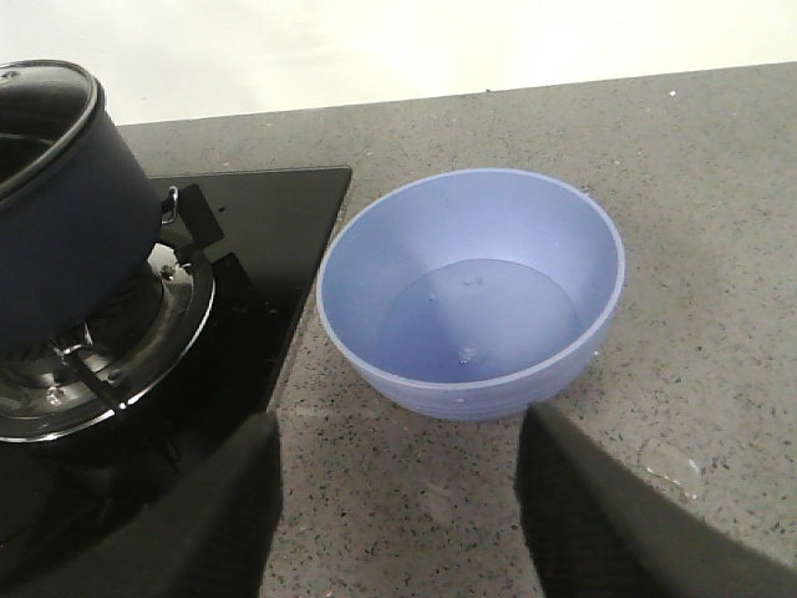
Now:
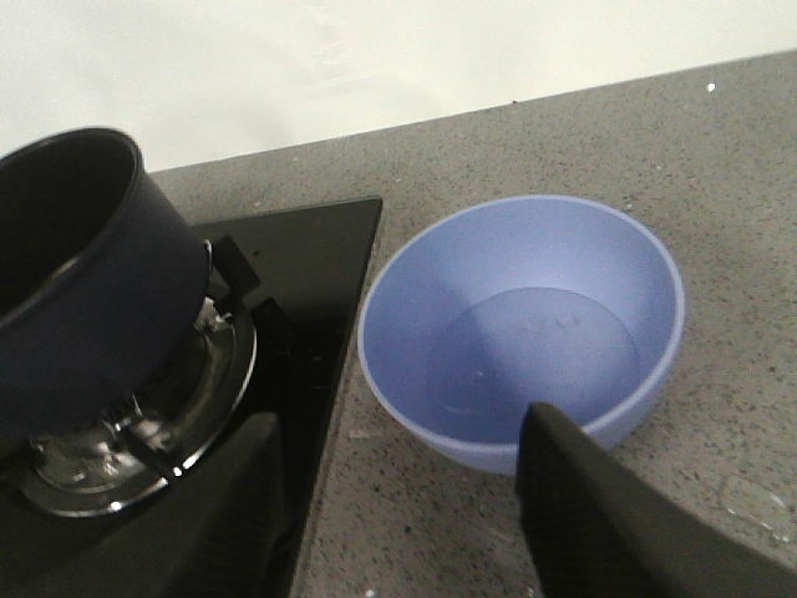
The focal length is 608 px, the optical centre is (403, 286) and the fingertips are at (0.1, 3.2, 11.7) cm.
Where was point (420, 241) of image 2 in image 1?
[386, 201]
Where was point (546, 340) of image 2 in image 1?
[495, 308]
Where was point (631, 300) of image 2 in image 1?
[578, 275]
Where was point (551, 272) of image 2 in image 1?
[506, 245]
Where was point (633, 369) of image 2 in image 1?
[572, 334]
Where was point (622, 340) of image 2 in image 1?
[565, 310]
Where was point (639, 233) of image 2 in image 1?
[593, 211]
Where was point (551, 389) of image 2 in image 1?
[495, 350]
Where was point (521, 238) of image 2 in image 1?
[482, 209]
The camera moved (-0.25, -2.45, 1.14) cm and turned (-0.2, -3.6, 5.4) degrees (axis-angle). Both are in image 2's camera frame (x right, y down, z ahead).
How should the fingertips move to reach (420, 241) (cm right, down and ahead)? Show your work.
Match in image 1: (386, 201)
Lens distortion: small
Corrected for the turn = (386, 201) rotated by (0.2, 3.6, -5.4) degrees = (416, 199)
Shift in y = 199 − 241 = -42 px
Pixels from centre = 199 − 286 = -87 px
Depth = (focal length × move down − pixels from centre × move ahead) ÷ shift = (608 × (-2.45) − (-87) × 1.14) ÷ (-42) = (-1489.6 − (-99.18)) ÷ (-42) = -1390.42 ÷ (-42) = 33.1 cm
Right of the camera = (x − centre x) × depth ÷ focal length = (420 − 403) × 33.1 ÷ 608 = 0.9 cm
Down from the camera = (y − centre y) × depth ÷ focal length = (241 − 286) × 33.1 ÷ 608 = -2.4 cm
From the fingertips = (right, down, depth) − fingertips = (0.9, -2.4, 33.1) − (0.1, 3.2, 11.7) = (0.8, -5.6, 21.4) cm
Is that point where the fingertips would close? no
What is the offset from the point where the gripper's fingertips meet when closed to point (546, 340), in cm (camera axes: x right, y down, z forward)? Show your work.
Match in image 1: (495, 308)
Lens distortion: small
Corrected for the turn = (495, 308) rotated by (0.2, 3.6, -5.4) degrees = (536, 295)
Shift in y = 295 − 340 = -45 px
Pixels from centre = 295 − 286 = 9 px
Depth = (focal length × move down − pixels from centre × move ahead) ÷ shift = (608 × (-2.45) − 9 × 1.14) ÷ (-45) = (-1489.6 − 10.26) ÷ (-45) = -1499.86 ÷ (-45) = 33.3 cm
Right of the camera = (x − centre x) × depth ÷ focal length = (546 − 403) × 33.3 ÷ 608 = 7.8 cm
Down from the camera = (y − centre y) × depth ÷ focal length = (340 − 286) × 33.3 ÷ 608 = 3.0 cm
From the fingertips = (right, down, depth) − fingertips = (7.8, 3.0, 33.3) − (0.1, 3.2, 11.7) = (7.7, -0.2, 21.6) cm
Is that point where the fingertips would close? no
